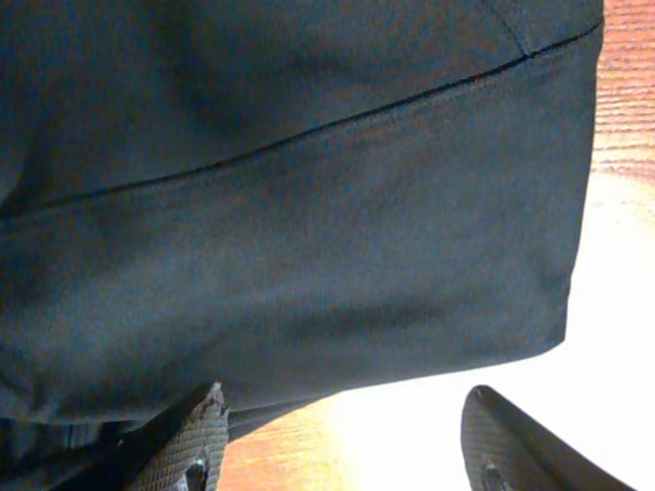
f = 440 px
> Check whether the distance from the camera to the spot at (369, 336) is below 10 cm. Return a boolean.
false
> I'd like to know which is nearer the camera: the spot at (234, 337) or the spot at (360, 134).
the spot at (360, 134)
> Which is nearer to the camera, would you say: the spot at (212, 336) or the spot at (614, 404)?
the spot at (212, 336)
